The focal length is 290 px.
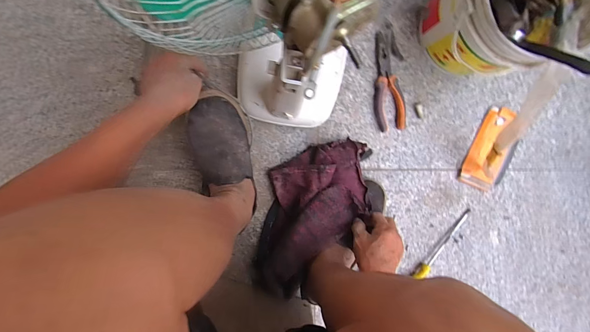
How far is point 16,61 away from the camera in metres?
0.502

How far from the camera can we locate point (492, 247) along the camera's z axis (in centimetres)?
61.6

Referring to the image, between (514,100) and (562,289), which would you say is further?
(562,289)

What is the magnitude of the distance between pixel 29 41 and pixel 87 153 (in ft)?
1.278

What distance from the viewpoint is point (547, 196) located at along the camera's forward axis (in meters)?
0.608

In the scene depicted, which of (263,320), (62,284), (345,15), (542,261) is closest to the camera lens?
(62,284)

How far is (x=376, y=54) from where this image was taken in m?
0.544

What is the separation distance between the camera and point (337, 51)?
497 millimetres

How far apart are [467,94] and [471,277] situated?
0.383 m

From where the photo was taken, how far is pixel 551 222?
2.016ft

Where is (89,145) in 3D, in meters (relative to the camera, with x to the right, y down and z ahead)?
(-0.201, -0.020, 0.284)

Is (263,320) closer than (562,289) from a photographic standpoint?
Yes

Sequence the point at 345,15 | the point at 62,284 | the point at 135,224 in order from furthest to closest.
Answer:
the point at 345,15, the point at 135,224, the point at 62,284

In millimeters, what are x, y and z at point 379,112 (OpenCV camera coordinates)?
(163, -102, 556)

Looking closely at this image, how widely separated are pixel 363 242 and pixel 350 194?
3.34 inches

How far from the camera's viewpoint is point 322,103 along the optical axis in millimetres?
518

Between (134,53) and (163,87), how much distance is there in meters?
0.236

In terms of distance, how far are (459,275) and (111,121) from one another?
67.9 cm

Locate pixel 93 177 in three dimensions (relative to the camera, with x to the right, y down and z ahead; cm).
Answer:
(-19.9, 1.1, 28.7)

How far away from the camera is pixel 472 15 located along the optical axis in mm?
389

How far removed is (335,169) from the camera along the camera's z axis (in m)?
0.518

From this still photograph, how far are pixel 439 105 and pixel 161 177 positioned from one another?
0.556 m

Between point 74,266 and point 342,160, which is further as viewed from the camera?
point 342,160
